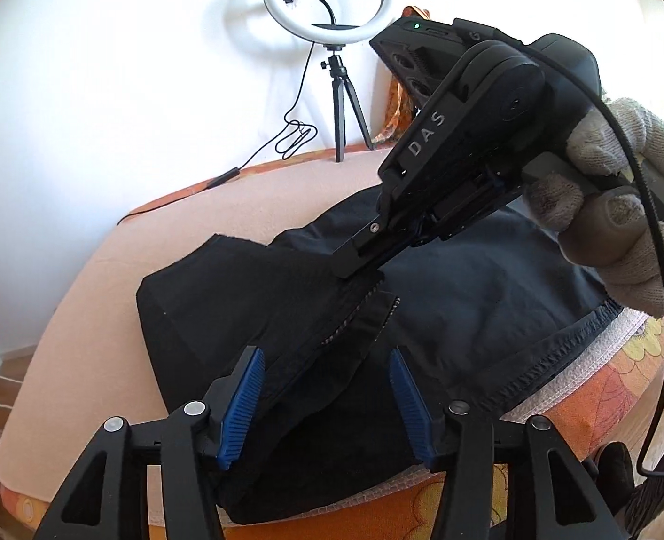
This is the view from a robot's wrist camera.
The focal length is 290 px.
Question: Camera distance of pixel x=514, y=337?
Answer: 156 mm, roughly.

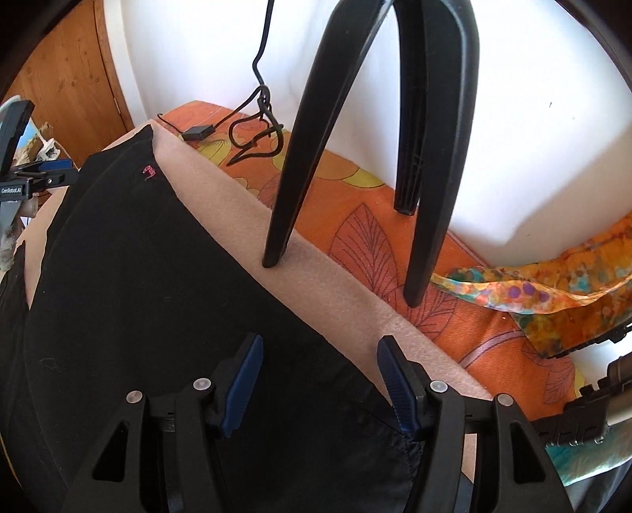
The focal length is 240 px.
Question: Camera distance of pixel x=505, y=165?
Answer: 88 mm, roughly.

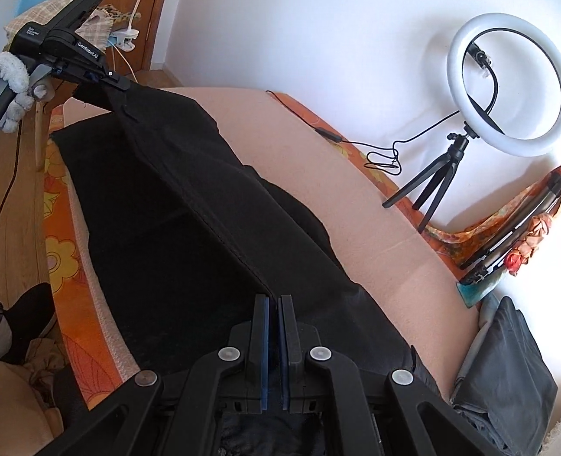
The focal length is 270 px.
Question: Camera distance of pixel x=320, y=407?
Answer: 64 mm, roughly.

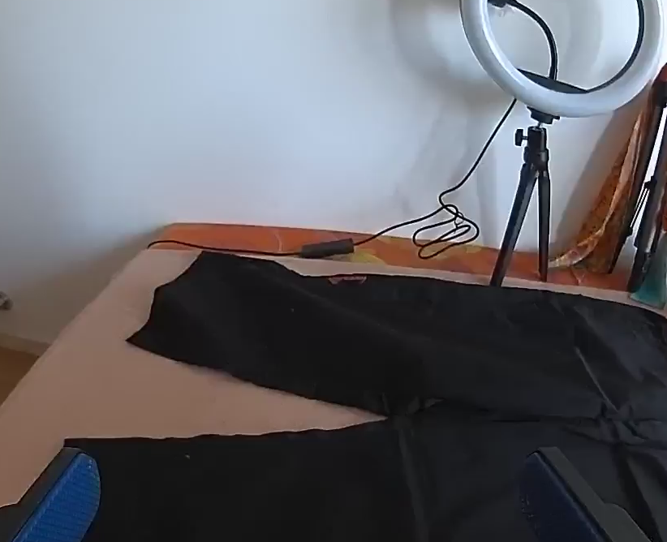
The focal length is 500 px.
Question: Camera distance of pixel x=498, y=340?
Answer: 494 mm, roughly.

